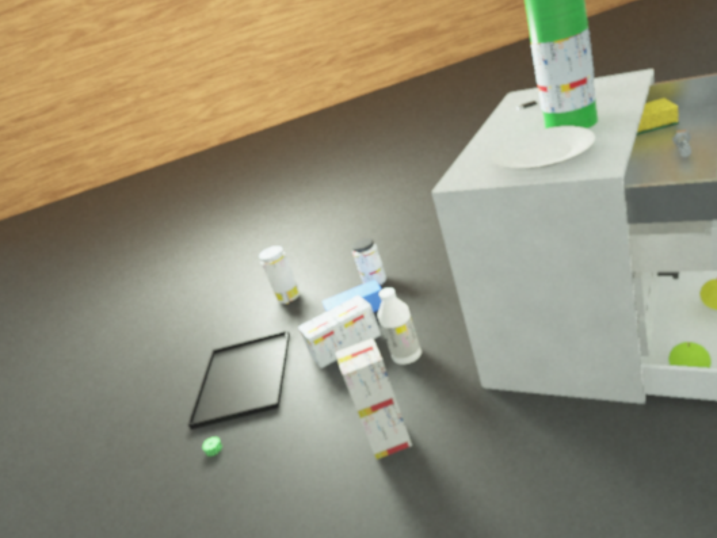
What is the distance between the box at pixel <373, 399> and the jar at pixel <369, 260>, measured point to point? Use mm.
605
What is the distance between pixel <460, 159> and the tray at pixel <241, 380>, measured point to point? Use mm.
737
What is the distance between pixel <601, 363> and pixel <349, 371>, measured point to point? Use mm.
423
What is the distance between pixel <614, 292> and pixel <480, 339>, measured point to point? Use mm.
261
What is the distance between pixel <443, 335> and pixel <29, 423>, measured point to point? Use mm.
1086
Could you figure out which of the jar at pixel <369, 260> and the box at pixel <373, 399> is farther away?
jar
